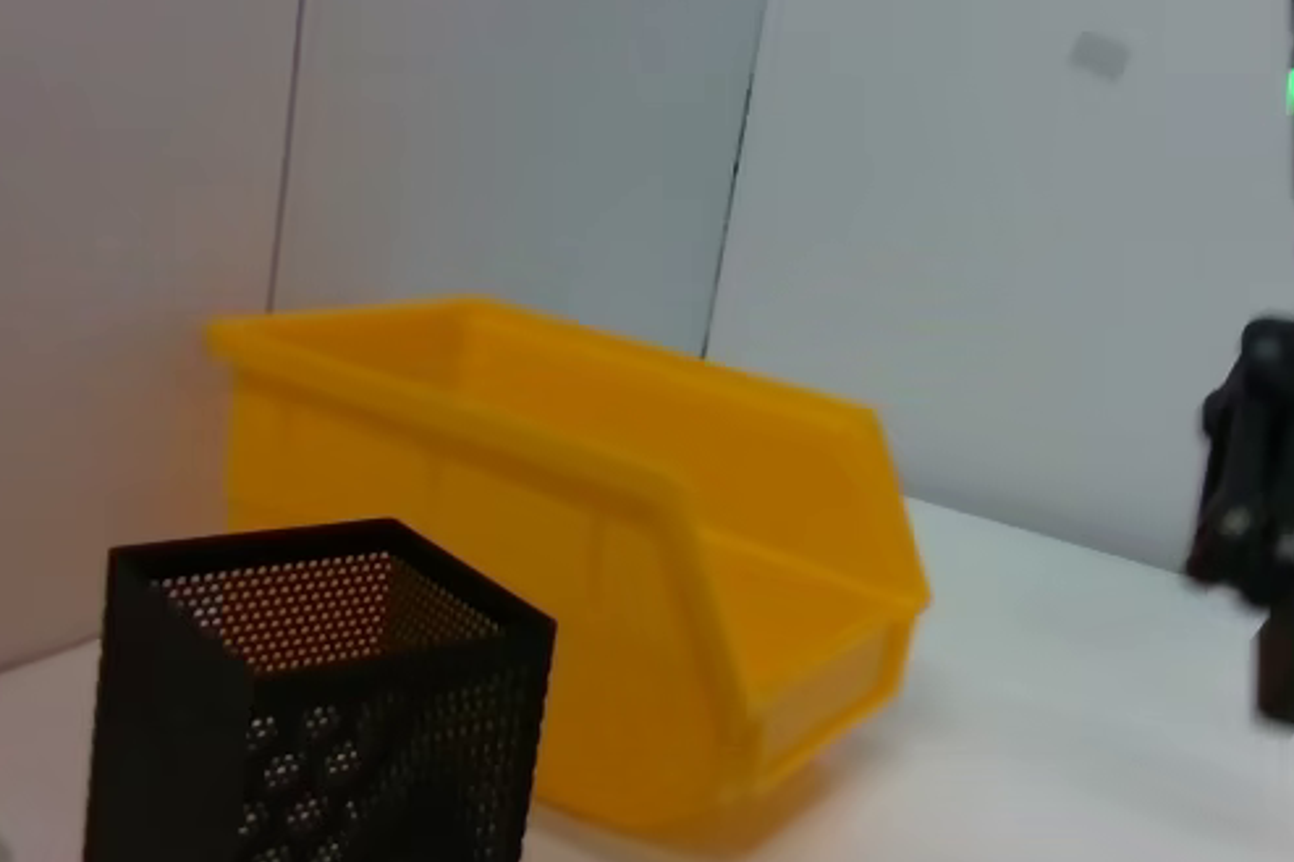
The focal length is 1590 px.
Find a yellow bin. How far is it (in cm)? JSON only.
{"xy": [593, 554], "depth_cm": 46.2}
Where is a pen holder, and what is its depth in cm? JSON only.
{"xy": [305, 789], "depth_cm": 31.7}
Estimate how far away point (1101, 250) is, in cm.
88.9
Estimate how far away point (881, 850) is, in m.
0.50
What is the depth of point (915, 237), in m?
0.92
